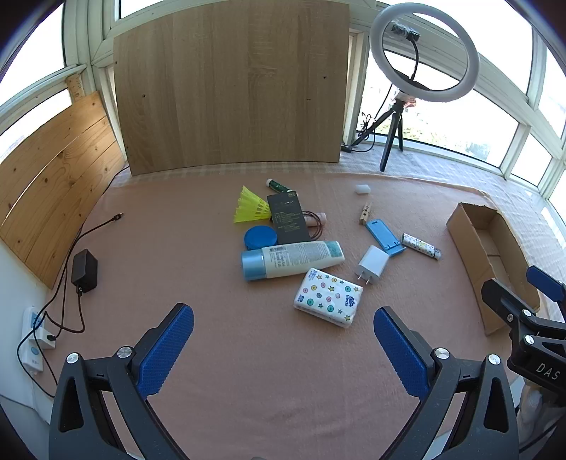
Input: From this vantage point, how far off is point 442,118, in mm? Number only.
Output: 521
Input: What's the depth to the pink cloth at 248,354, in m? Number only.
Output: 0.231
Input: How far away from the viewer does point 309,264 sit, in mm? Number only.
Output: 288
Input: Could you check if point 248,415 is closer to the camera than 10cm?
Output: no
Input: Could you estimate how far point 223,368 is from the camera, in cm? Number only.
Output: 21.8
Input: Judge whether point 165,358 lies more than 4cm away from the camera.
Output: yes
